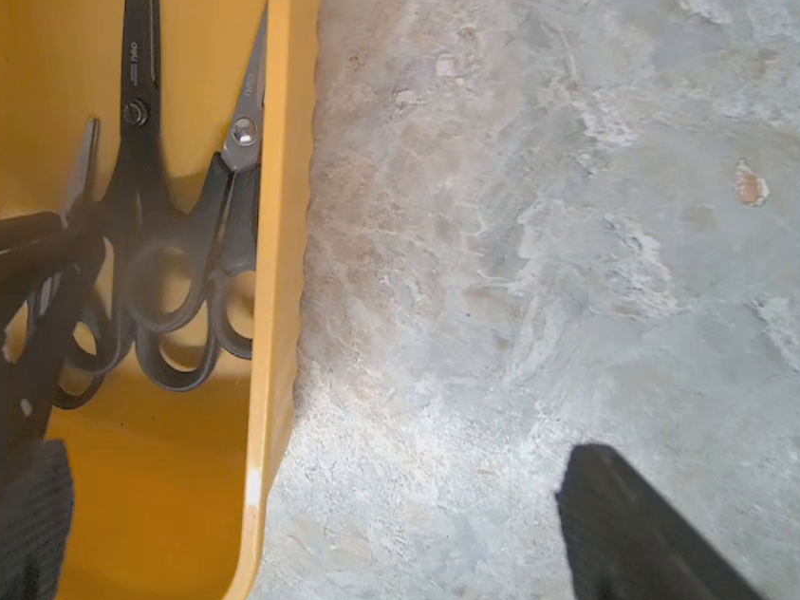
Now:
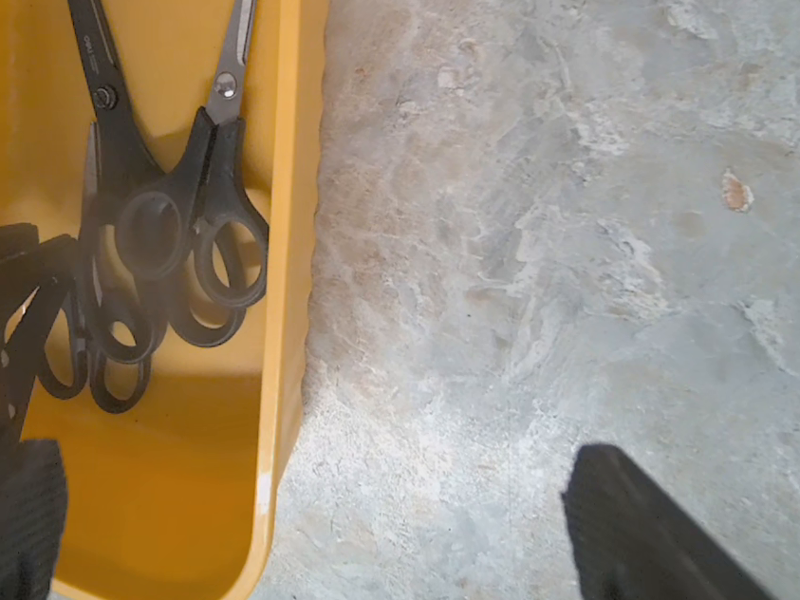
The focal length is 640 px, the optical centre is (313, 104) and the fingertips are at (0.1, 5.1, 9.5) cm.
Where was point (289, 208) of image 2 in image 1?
[280, 203]
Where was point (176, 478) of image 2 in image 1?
[164, 484]
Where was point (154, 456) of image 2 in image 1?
[140, 461]
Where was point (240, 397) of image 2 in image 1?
[230, 400]
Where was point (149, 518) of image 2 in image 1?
[133, 526]
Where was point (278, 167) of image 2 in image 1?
[268, 160]
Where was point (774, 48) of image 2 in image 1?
[792, 33]
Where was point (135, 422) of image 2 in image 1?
[120, 426]
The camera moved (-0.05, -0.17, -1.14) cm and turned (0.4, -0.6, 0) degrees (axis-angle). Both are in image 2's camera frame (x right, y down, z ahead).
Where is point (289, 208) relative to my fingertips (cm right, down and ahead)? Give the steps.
In image 1: (280, 203)
Lens distortion: small
Corrected for the turn = (280, 203) rotated by (-0.4, 0.6, 0) degrees = (287, 208)
Disparity in x = 287 - 289 = -2 px, too small to triangulate
Depth by eye ≈ 17.8 cm
Right of the camera ≈ -0.6 cm
Down from the camera ≈ 2.7 cm
From the fingertips = (right, down, depth) - fingertips = (-0.6, 2.7, 17.8) - (0.1, 5.1, 9.5) = (-0.7, -2.4, 8.3) cm
Would closing now pinch that exact spot? no
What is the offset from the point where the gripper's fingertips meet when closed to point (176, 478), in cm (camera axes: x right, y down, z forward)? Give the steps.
In image 1: (164, 484)
Lens distortion: small, but non-square pixels can throw off triangulation
Depth by eye ≈ 27.0 cm
Right of the camera ≈ -5.7 cm
Down from the camera ≈ 14.6 cm
From the fingertips = (right, down, depth) - fingertips = (-5.7, 14.6, 27.0) - (0.1, 5.1, 9.5) = (-5.8, 9.5, 17.5) cm
Would closing now pinch that exact spot? no
